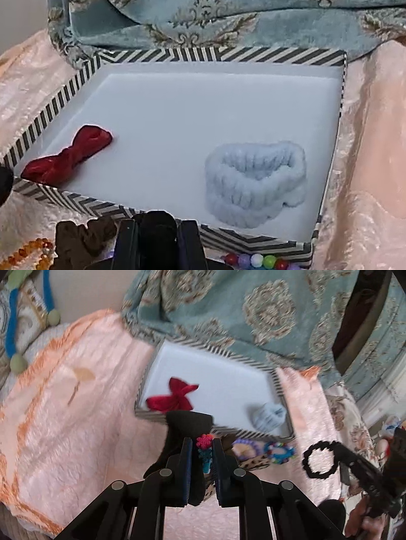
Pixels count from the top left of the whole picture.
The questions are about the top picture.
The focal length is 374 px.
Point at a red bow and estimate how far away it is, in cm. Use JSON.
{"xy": [74, 159], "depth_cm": 38.3}
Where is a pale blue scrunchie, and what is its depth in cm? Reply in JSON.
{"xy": [252, 187], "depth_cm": 24.6}
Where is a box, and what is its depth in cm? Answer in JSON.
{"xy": [227, 112], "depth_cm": 38.0}
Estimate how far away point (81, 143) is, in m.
0.40
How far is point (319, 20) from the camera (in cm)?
42.5
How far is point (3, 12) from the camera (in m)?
0.79
